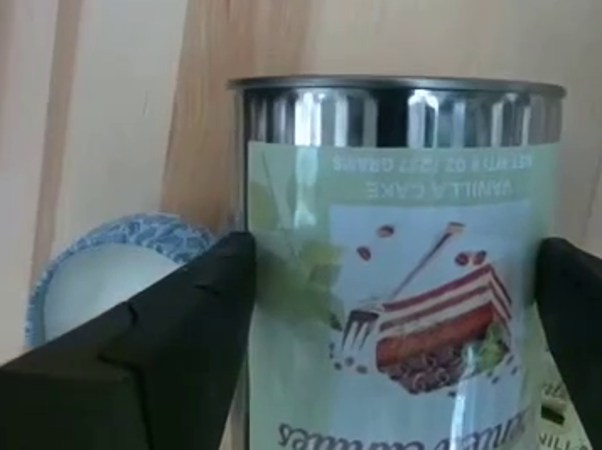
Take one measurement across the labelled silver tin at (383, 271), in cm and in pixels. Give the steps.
Physical size: about 4.9 cm
Edges: (258, 271), (535, 271)
Apparent size = 535 - 258 = 277 px
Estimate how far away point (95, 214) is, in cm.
17.0
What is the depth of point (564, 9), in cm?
14.4
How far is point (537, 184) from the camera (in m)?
0.095
